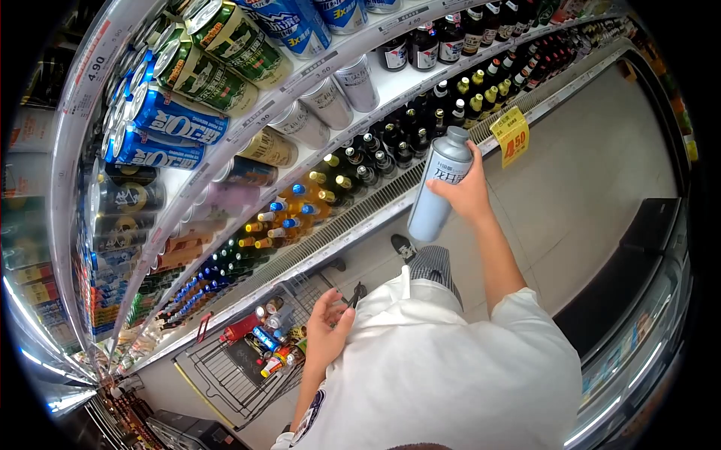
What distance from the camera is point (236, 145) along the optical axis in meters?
0.33

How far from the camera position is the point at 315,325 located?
14.86 inches

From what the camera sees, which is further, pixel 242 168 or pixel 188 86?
pixel 242 168

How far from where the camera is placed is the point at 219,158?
0.34 metres

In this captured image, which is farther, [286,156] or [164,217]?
[286,156]

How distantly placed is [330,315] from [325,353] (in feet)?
0.33

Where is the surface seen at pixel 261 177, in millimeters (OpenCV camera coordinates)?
(-231, -117, 544)

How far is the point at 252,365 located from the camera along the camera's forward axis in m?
0.93

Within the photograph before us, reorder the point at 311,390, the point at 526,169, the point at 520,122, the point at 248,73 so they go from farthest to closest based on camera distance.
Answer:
the point at 526,169, the point at 520,122, the point at 311,390, the point at 248,73

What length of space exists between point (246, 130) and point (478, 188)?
0.39 m

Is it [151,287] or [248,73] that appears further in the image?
[151,287]

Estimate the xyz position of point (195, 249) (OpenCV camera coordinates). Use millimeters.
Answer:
(-541, 91, 658)

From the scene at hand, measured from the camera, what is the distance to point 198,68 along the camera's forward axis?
17.5 centimetres

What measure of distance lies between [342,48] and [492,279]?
449 millimetres

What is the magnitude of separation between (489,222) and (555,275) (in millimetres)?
1461

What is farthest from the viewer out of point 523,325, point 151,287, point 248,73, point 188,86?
point 151,287

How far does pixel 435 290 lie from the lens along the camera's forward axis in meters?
0.47

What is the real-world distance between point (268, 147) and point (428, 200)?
1.180 ft

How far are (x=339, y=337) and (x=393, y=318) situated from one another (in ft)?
0.34

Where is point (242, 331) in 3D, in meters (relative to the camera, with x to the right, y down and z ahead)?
(-0.562, 0.550, 0.983)

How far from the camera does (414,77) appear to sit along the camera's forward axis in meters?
0.52

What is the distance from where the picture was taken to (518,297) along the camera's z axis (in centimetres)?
29.0

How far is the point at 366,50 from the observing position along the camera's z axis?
288mm
